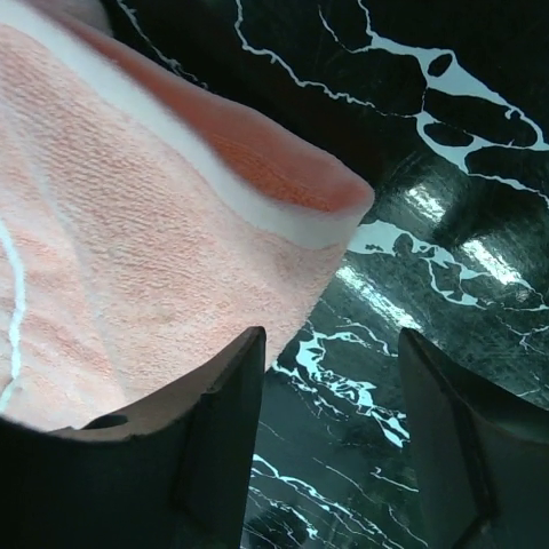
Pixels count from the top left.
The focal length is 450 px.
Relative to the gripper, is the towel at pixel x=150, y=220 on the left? Yes
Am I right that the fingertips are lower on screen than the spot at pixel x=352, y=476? No.
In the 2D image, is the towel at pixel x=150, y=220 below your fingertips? No.
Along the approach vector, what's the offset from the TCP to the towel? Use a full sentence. Looking down the gripper's axis, the fingertips are behind the towel by 4.3cm.
